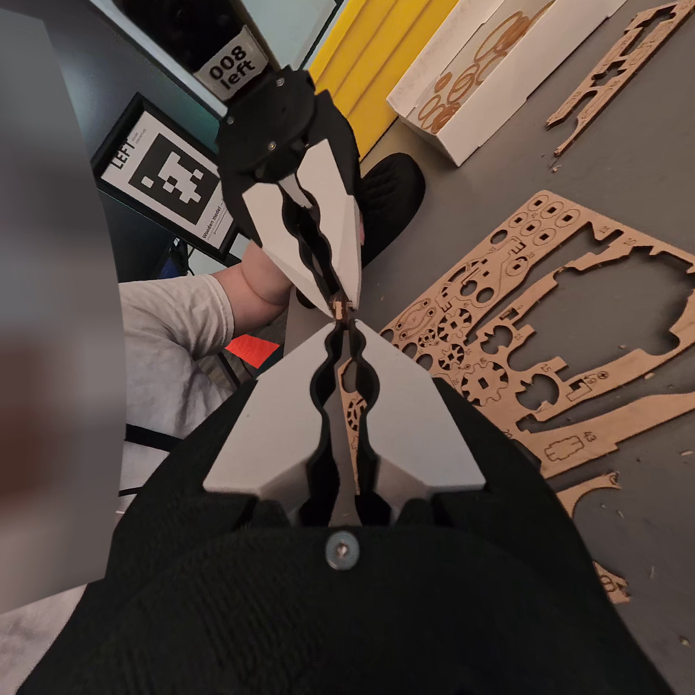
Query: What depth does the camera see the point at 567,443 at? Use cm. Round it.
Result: ~11 centimeters.
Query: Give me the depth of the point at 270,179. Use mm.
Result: ~194 millimeters.
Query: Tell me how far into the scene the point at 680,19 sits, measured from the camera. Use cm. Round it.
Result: ~14 centimeters.
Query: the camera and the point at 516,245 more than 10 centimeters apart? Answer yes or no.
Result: Yes.
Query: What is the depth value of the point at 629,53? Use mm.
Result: ~162 millimeters.
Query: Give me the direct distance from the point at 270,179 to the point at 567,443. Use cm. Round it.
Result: ~22 centimeters.
